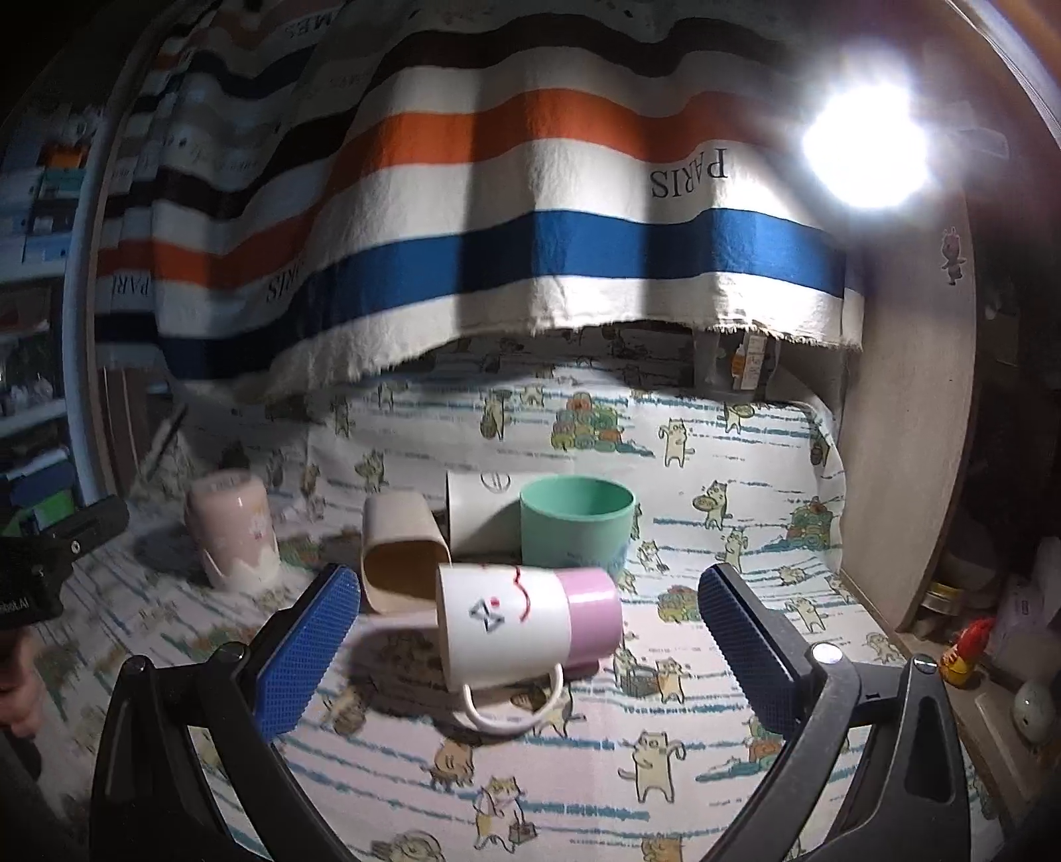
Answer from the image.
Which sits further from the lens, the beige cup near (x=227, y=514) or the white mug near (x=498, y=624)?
The beige cup.
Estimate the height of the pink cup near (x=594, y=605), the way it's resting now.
0.070 meters.
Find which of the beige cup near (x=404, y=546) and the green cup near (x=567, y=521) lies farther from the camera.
The beige cup.
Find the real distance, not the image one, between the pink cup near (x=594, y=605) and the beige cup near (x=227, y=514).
0.291 meters.
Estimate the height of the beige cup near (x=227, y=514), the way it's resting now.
0.091 meters.
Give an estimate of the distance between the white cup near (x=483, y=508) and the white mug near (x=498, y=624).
0.159 meters.
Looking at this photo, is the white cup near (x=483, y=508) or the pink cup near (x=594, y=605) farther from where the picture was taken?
The white cup.
